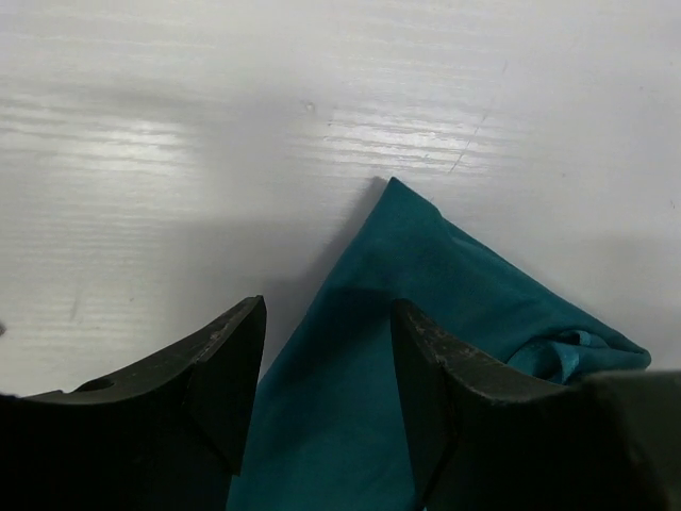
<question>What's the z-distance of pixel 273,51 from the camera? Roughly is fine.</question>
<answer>Its depth is about 5 in.</answer>
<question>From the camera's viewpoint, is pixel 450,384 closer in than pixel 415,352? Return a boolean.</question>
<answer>true</answer>
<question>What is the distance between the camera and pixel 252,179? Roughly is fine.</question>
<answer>6 in, roughly.</answer>
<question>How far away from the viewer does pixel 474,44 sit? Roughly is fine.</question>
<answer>It's roughly 6 in from the lens.</answer>
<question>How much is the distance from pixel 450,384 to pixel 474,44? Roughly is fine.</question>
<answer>Roughly 5 in in a straight line.</answer>
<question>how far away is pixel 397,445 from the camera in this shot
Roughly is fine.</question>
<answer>Estimated at 7 in.</answer>
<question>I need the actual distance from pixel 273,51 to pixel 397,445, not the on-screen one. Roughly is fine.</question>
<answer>Approximately 6 in.</answer>
